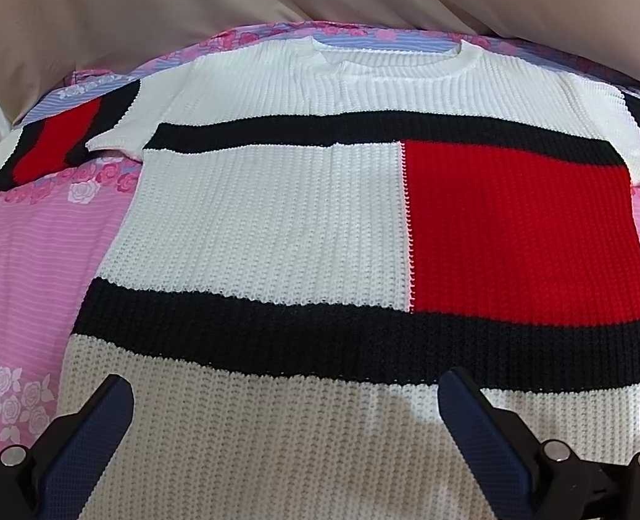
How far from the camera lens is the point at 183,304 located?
0.231m

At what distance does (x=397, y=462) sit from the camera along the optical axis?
0.566 feet

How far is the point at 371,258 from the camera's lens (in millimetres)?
246

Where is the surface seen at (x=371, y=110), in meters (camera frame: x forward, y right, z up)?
(0.342, 0.052, 0.143)

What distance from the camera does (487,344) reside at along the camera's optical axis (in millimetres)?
204

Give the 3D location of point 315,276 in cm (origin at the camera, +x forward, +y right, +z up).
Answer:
(24.1, -0.3, -1.0)

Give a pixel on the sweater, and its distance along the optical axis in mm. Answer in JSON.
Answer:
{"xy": [284, 233], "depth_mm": 262}

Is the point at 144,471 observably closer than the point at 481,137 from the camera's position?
Yes

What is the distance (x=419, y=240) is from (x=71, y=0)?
2.124 feet

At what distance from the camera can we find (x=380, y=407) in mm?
191

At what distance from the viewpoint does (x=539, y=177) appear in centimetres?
28.0

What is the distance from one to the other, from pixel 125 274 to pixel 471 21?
1.839 feet

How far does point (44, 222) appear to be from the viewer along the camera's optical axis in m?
0.303

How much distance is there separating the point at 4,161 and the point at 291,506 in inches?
21.78

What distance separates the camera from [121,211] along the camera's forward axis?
0.300 meters

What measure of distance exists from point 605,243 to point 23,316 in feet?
1.554

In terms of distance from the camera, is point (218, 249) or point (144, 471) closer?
point (144, 471)

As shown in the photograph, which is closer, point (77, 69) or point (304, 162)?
point (304, 162)
